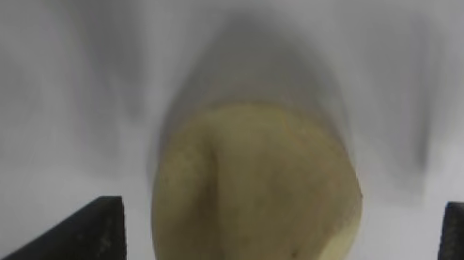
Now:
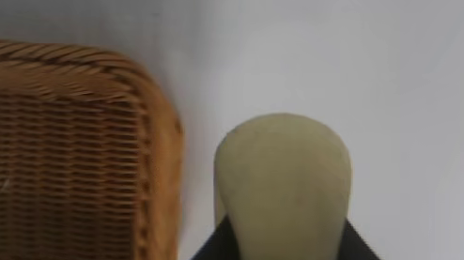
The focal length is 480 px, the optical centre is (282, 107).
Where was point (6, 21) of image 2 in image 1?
out of view
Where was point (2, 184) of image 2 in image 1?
out of view
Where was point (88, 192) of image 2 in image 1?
out of view
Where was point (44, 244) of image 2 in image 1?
out of view
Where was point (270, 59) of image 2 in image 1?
out of view
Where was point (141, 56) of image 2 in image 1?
out of view
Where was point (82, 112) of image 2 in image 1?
out of view
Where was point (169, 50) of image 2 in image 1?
out of view
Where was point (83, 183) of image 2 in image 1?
out of view
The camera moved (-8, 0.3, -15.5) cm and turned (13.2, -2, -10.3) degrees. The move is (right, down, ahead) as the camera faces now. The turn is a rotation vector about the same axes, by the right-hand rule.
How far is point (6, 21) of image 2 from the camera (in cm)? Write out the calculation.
In image 1: out of view, so can't triangulate
Estimated depth: about 33.7 cm
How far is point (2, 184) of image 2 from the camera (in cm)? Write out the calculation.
In image 1: out of view, so can't triangulate
Estimated depth: about 33.6 cm
